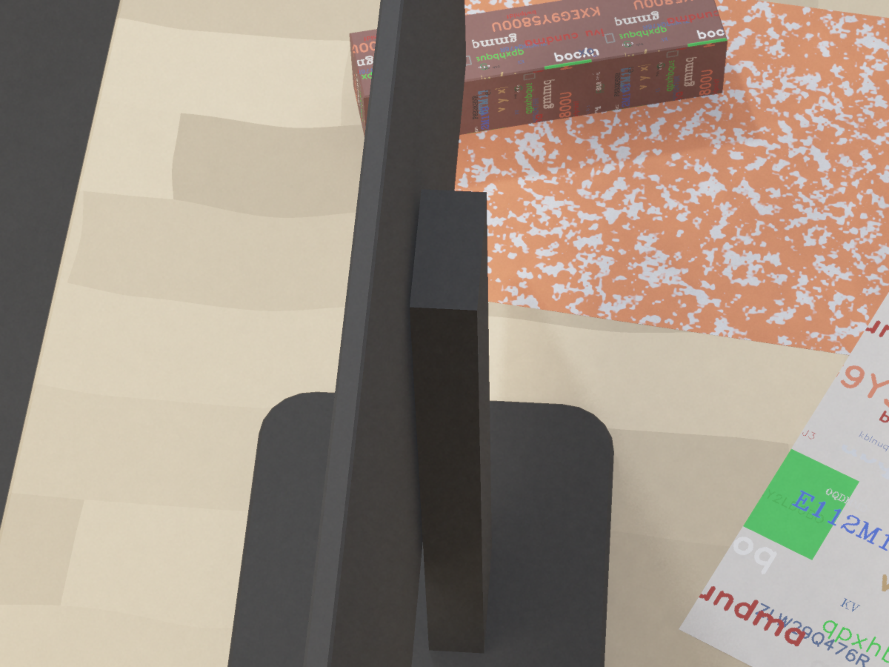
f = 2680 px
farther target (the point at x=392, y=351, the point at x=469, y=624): the point at x=469, y=624
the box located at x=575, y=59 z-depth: 1.36 meters
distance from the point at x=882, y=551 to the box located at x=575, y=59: 0.30 meters
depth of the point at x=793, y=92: 1.40 meters
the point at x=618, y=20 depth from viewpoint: 1.38 meters
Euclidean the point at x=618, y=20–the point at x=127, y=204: 0.27 meters
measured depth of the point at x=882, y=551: 1.25 meters
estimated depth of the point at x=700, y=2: 1.38 meters
